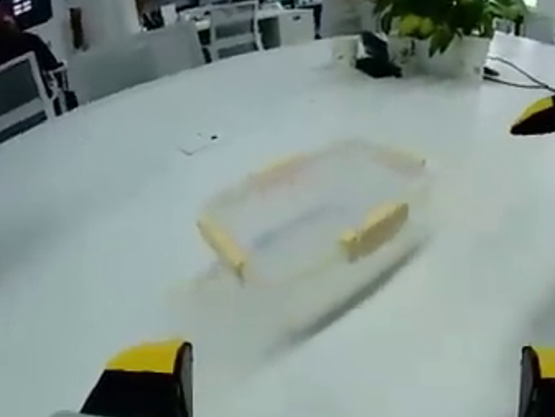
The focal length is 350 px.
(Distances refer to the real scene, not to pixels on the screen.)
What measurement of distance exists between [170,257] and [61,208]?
0.777 feet

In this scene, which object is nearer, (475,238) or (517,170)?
(475,238)

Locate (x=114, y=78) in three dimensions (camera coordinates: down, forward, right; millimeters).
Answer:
(-378, 942, -524)

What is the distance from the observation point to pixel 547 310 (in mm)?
204

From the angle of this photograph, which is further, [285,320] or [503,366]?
[285,320]

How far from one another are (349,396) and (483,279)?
0.484 ft

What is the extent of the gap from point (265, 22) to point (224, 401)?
3.43m

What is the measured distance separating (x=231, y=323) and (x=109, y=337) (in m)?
0.11

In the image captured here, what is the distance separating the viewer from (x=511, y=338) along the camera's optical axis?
197 millimetres

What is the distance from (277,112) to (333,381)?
0.48 metres

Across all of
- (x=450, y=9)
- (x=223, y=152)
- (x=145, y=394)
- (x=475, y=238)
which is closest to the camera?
(x=145, y=394)

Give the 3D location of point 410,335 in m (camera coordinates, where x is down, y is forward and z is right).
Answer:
(0.091, 0.222, 0.090)

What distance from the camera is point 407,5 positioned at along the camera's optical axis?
0.65m

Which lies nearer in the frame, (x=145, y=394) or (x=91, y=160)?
(x=145, y=394)

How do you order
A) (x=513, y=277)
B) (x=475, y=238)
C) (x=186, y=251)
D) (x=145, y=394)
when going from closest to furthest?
(x=145, y=394) < (x=513, y=277) < (x=475, y=238) < (x=186, y=251)

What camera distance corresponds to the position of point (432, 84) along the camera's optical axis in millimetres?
666

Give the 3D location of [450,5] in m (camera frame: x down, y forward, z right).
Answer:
(-0.443, 0.594, 0.354)

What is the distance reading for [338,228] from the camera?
0.33m

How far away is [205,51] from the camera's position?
2946 mm

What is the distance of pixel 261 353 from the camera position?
231mm

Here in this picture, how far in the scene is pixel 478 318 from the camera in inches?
8.58

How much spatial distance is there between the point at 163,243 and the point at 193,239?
0.03 meters

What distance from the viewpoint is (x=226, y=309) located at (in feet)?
0.88
